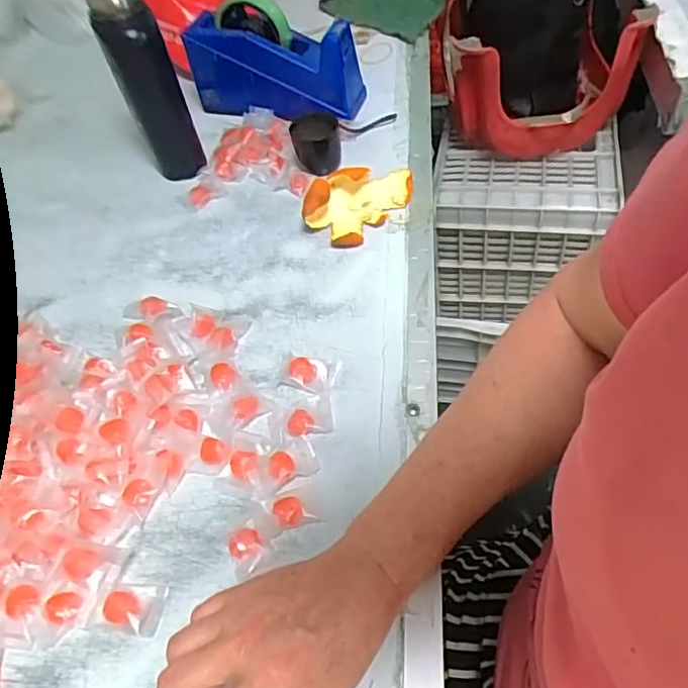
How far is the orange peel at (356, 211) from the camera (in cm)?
59.3
